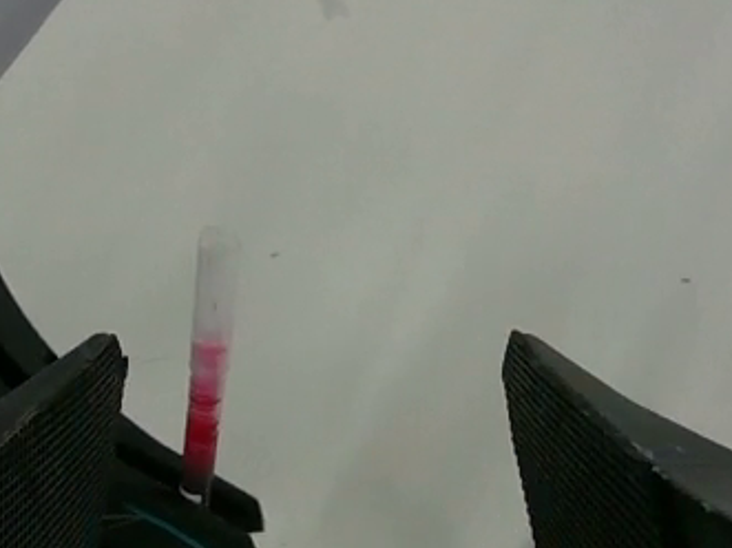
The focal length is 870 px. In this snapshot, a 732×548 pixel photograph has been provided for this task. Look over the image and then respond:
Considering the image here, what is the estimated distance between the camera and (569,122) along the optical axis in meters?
0.509

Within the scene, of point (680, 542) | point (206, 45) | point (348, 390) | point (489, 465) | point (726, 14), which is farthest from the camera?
point (206, 45)

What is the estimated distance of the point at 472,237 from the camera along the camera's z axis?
1.621 feet

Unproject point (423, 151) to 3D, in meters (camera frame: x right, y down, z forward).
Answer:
(0.035, -0.075, 0.529)

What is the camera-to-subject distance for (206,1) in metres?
0.645

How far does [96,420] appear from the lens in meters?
0.133

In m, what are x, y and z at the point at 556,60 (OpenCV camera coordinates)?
(0.116, -0.131, 0.531)

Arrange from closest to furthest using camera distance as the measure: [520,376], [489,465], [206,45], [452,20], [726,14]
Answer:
[520,376]
[489,465]
[726,14]
[452,20]
[206,45]

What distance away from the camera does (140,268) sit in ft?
1.812

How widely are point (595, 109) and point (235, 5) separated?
283mm

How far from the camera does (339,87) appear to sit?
57.0cm

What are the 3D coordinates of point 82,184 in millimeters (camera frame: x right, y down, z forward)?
(-200, -63, 599)

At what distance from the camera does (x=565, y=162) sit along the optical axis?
49.8cm

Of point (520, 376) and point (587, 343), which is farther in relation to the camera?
point (587, 343)

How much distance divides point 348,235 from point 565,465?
407mm

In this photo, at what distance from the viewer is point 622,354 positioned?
0.442m

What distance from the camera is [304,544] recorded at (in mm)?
445

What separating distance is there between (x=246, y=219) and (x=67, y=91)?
0.212 metres

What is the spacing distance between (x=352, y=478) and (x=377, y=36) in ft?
0.969

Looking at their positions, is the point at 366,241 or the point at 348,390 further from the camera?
the point at 366,241

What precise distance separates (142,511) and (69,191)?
1.323 feet

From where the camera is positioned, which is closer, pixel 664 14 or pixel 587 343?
pixel 587 343

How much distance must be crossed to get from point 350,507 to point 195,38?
0.367 m
